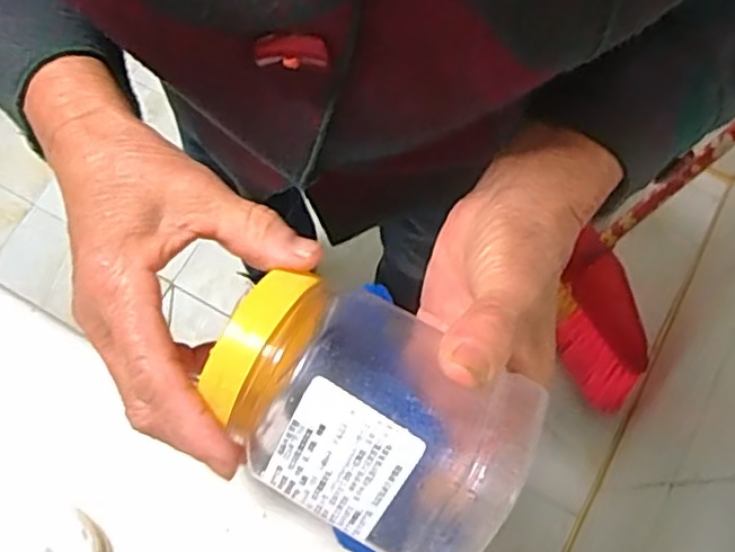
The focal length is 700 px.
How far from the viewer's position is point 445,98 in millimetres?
278

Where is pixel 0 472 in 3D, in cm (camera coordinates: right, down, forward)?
(-18.4, 9.9, 33.9)

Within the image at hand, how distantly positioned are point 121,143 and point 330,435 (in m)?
0.132

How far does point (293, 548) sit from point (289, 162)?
0.184 m

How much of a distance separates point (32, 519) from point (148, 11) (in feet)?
0.806

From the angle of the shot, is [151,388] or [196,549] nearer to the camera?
[151,388]

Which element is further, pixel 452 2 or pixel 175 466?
pixel 175 466

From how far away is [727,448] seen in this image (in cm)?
75.8

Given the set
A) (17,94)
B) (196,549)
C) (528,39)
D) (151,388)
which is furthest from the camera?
(196,549)

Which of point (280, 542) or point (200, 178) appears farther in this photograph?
point (280, 542)

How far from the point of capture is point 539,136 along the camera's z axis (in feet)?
1.054

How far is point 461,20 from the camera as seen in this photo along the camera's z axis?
245mm

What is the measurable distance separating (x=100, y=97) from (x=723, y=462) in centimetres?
72.3

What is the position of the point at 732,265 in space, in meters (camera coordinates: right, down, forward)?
(0.502, -0.015, 1.012)

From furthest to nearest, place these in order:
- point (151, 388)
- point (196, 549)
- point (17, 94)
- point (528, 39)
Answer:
1. point (196, 549)
2. point (17, 94)
3. point (528, 39)
4. point (151, 388)

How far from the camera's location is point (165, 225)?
0.246 metres

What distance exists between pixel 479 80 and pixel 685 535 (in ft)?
2.071

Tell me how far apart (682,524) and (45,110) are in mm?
729

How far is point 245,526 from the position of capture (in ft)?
1.108

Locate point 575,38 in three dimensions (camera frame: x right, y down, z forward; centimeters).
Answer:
(6.8, -7.8, 23.8)

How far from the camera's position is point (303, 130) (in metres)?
0.303

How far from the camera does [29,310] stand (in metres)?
0.374

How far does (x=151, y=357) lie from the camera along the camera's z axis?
0.734 ft
